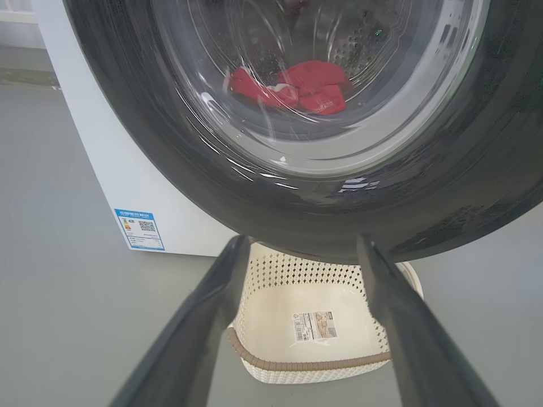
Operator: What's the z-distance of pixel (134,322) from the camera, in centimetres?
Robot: Approx. 51.7 cm.
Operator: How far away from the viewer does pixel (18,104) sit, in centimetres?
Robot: Approx. 107.4 cm.
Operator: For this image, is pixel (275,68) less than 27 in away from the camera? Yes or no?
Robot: Yes.
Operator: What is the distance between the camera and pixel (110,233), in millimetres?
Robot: Approx. 664 mm.
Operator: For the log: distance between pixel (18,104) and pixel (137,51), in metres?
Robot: Approx. 1.080 m.
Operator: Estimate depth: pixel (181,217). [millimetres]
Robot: Approx. 526 mm.
